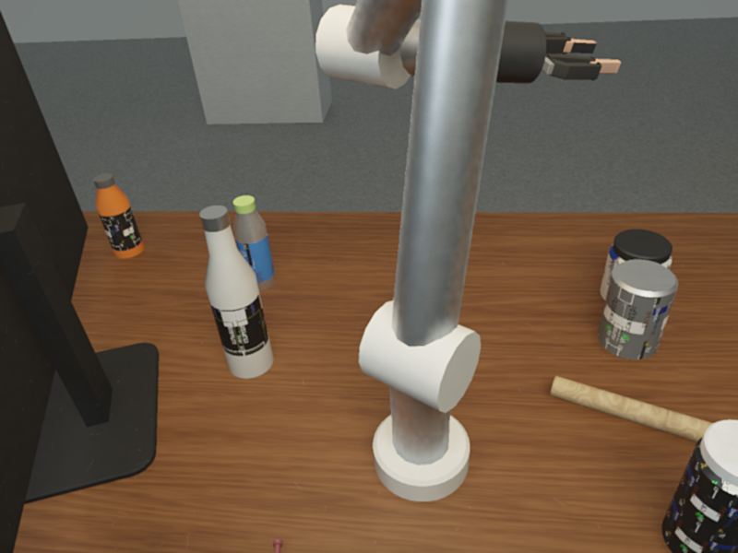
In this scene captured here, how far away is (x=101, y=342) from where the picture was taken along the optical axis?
32.56 inches

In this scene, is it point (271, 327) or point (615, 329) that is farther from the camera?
point (271, 327)

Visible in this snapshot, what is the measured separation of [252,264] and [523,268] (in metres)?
0.419

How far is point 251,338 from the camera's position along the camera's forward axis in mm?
718

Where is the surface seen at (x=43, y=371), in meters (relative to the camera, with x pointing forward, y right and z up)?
(0.603, -0.338, -0.099)

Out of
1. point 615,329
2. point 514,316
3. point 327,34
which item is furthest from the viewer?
point 514,316

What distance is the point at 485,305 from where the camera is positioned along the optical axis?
33.15 inches

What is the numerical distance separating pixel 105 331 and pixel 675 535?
2.465 ft

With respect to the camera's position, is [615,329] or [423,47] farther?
[615,329]

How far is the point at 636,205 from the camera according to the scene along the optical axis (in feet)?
7.657

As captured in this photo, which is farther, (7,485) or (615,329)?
(615,329)

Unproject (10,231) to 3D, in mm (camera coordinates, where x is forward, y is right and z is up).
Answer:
(534, -330, 41)

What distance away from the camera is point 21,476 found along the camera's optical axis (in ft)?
1.665

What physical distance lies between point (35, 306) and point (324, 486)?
348 mm

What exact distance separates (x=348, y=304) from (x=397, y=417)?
31.6 centimetres

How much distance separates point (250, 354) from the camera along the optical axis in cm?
73.0

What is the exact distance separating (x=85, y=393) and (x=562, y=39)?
0.704 meters

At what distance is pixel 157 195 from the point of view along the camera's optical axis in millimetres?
2655

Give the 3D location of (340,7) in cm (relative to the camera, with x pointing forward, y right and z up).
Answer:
(63.5, -3.1, 29.4)

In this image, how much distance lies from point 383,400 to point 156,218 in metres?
0.636

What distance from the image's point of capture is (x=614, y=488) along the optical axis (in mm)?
596

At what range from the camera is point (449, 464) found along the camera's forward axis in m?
0.589

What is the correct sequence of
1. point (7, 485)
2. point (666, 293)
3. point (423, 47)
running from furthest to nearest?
point (666, 293), point (7, 485), point (423, 47)
